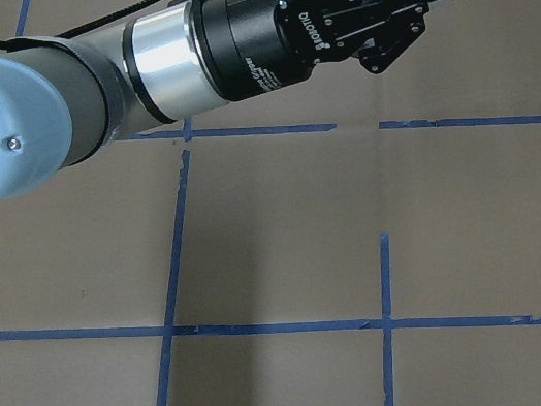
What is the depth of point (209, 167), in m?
0.871
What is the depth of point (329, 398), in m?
0.757
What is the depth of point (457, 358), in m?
0.768
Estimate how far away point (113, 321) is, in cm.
80.0
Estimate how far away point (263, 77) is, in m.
0.473
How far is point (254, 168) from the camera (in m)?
0.868
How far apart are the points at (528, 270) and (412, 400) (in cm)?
18.9
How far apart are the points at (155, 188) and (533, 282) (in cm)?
45.5
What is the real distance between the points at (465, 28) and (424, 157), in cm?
19.0
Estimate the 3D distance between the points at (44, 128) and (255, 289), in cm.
46.2
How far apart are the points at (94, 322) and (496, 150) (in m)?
0.499
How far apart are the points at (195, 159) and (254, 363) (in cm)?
25.4
